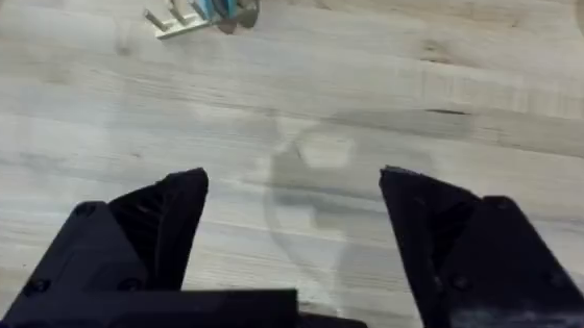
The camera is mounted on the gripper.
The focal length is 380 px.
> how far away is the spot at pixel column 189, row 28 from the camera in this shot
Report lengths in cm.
45.3 cm
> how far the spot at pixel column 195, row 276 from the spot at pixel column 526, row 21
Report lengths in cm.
51.6 cm
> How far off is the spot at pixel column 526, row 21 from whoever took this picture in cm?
45.6 cm
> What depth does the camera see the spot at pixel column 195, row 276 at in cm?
49.1 cm
